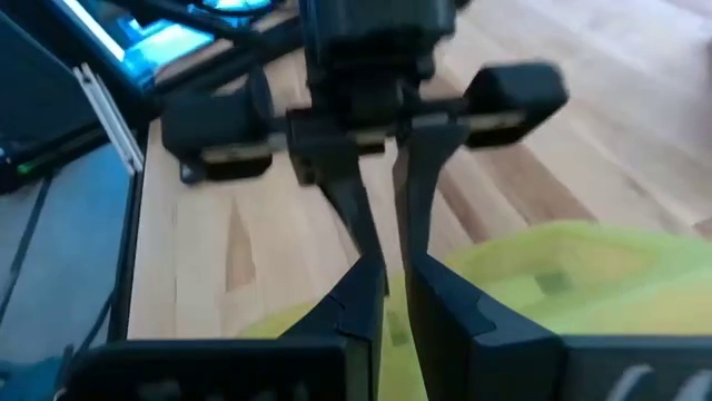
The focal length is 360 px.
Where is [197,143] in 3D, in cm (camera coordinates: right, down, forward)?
(-7.1, -2.5, 15.5)

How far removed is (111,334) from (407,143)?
33.7cm

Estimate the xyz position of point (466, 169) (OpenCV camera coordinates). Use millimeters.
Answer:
(95, -29, 329)

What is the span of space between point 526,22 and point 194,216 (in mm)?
449

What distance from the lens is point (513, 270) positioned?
0.864 feet

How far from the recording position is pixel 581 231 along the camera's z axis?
26.6 cm

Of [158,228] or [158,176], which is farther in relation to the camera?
[158,176]

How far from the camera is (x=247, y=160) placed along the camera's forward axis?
17.9cm

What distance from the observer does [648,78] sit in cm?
32.9

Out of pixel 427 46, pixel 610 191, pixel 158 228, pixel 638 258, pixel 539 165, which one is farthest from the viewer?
pixel 158 228

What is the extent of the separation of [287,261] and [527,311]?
0.200m

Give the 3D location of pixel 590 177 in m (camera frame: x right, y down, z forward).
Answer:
(0.183, -0.020, 0.289)

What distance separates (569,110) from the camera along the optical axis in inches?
13.15

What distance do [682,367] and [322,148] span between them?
0.150 meters

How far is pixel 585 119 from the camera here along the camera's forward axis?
0.322m

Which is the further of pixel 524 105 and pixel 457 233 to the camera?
pixel 457 233

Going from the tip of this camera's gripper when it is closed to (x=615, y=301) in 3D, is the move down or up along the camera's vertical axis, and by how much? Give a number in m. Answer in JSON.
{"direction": "down", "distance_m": 0.046}

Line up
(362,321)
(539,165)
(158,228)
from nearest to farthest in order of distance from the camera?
(362,321) < (539,165) < (158,228)

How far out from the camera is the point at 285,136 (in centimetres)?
16.6

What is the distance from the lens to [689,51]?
332 millimetres

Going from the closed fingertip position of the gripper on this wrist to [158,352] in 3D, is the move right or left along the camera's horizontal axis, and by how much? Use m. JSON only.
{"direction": "left", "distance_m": 0.030}

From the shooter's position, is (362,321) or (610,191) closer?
(362,321)

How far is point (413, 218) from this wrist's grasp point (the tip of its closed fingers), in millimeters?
69

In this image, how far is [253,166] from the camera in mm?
187

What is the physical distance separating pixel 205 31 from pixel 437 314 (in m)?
0.554

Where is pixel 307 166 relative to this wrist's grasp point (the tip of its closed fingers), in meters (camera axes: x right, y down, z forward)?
(-0.037, -0.036, 0.066)

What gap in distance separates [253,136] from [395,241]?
0.177 metres
